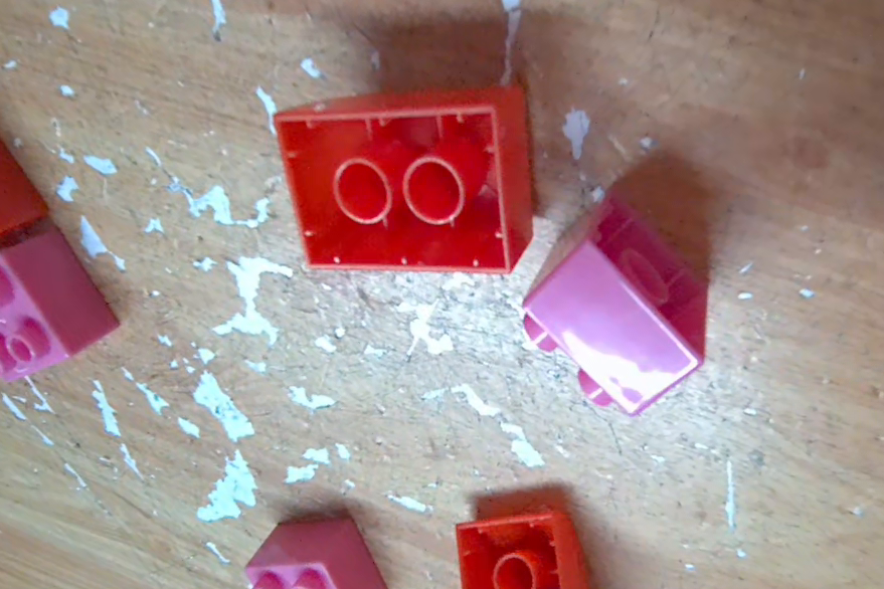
[request] If the pink brick seen at x=621, y=316 were pushed directly toward the centre of the photo, which way would it move in the image, left or right?
1) right
2) left
[reply] 2) left
[request] Would the pink brick seen at x=621, y=316 be left of centre in a horizontally flipped copy of this image?
1) yes
2) no
[reply] 1) yes
